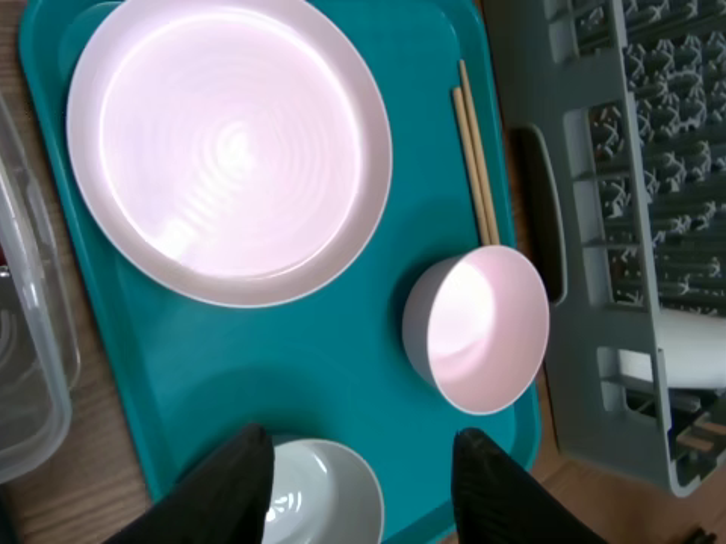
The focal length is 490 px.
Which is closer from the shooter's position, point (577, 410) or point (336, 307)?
point (336, 307)

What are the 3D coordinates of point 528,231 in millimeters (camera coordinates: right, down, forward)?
(144, -35, 428)

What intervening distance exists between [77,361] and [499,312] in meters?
0.293

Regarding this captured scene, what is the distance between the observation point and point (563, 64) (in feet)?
1.164

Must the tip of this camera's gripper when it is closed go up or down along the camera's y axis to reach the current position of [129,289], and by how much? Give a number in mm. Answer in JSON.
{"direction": "up", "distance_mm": 24}

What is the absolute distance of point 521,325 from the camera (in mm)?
384

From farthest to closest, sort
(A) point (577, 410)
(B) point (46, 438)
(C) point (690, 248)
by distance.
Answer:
1. (C) point (690, 248)
2. (A) point (577, 410)
3. (B) point (46, 438)

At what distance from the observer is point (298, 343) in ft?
1.062

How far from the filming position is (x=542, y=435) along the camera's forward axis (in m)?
0.459

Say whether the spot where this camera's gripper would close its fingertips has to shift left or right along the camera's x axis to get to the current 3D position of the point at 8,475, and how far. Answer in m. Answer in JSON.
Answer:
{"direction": "left", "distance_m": 0.118}

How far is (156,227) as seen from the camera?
0.890 feet

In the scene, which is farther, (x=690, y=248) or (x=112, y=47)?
(x=690, y=248)

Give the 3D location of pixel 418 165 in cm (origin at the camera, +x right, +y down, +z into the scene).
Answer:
(4.1, -7.8, 36.2)

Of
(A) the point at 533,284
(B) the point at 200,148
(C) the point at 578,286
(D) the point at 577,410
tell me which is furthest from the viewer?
(D) the point at 577,410

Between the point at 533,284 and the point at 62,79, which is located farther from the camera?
the point at 533,284

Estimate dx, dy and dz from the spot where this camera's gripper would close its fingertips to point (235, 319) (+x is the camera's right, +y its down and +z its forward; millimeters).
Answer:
(-78, -5, 207)

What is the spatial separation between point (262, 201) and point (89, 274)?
0.103 m

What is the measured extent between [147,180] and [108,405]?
12.7 cm

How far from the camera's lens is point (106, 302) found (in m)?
0.260

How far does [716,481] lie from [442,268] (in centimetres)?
56.7

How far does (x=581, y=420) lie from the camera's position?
43.9cm

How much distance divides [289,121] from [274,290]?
10.6cm

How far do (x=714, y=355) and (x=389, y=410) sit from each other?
267 mm

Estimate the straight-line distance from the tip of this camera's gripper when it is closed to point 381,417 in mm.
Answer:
276

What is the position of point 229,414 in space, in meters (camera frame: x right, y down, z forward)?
(-0.083, 0.088, 0.304)

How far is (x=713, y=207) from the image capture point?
1.720 feet

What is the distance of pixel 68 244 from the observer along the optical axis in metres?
0.254
